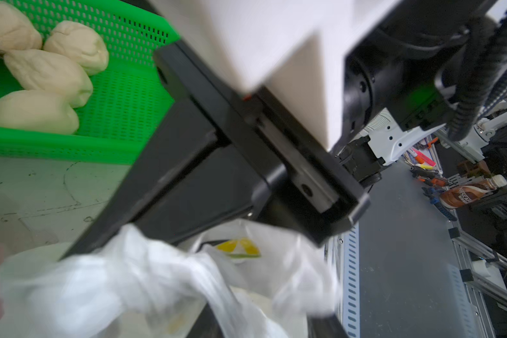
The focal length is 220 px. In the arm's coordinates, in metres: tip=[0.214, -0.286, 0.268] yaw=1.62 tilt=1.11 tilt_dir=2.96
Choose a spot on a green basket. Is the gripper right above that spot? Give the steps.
Green basket: at (124, 110)
Where the gripper would land: (183, 316)
Error right in the picture ≈ -0.157 m
Error up in the picture ≈ 0.280 m
Picture right, in the arm's axes = (cos(yaw), sin(yaw)) = (cos(1.62), sin(1.62)) = (-0.049, 0.999)
Picture up, in the arm's axes = (-sin(yaw), cos(yaw)) = (-0.999, -0.049)
Move = error right * picture right + error up * picture up = -0.157 * (-0.049, 0.999) + 0.280 * (-0.999, -0.049) = (-0.272, -0.171) m
New position = tip + move = (0.214, -0.286) + (-0.272, -0.171) = (-0.058, -0.457) m
Length of the move = sqrt((-0.272)^2 + (-0.171)^2) = 0.321 m
Lined up (within 0.02 m)? 0.321 >= 0.02, so no
